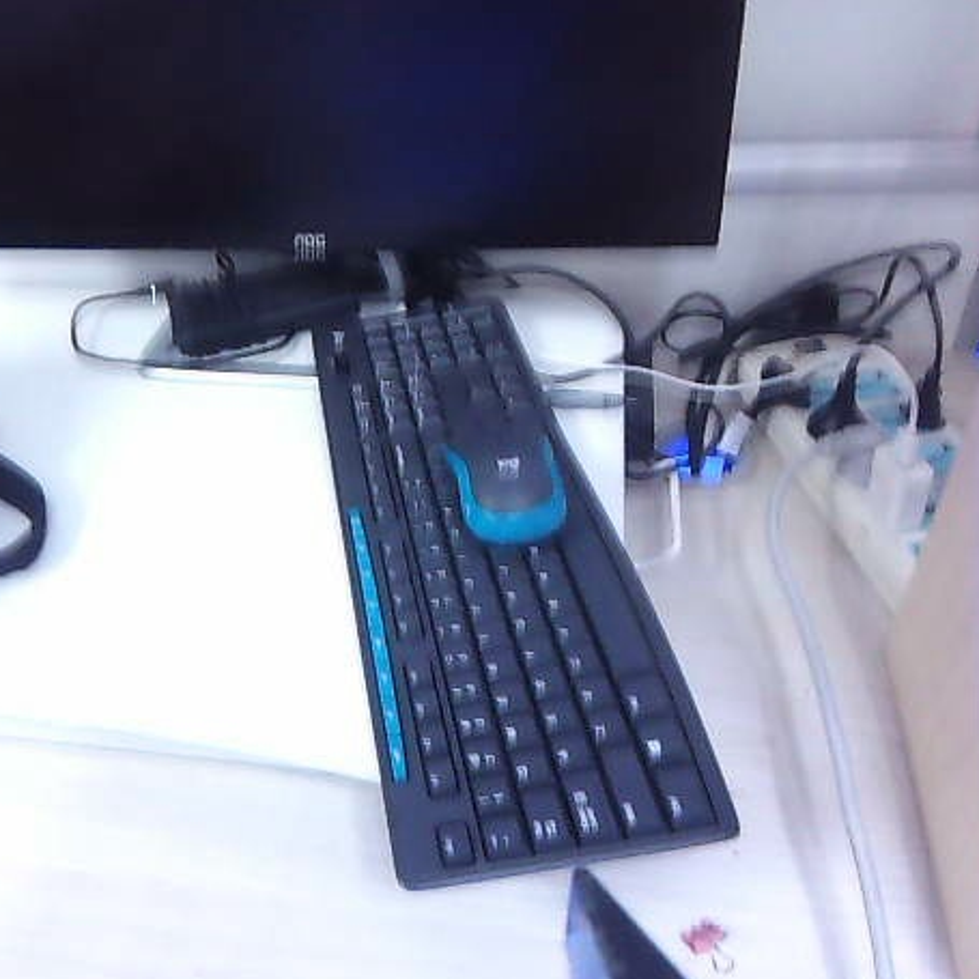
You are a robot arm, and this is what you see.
Distance between end-effector fingertips and the black keyboard at (506, 590)? Roughly is fine. Answer in a sentence.
The distance separating the black keyboard at (506, 590) from the fingertips is 0.41 meters.
How much more must the gripper move forward for its fingers to be level with the blue mouse at (511, 489)? Roughly is fine. Answer in a sentence.
Measured along the approach axis, the fingertips are short of the blue mouse at (511, 489) by 0.38 meters.
What's the lateral misalignment of the blue mouse at (511, 489) relative to the jaws? Roughly is fine. Answer in a sentence.
The left/right gap between the gripper fingers and the blue mouse at (511, 489) measures 0.08 meters to the right.
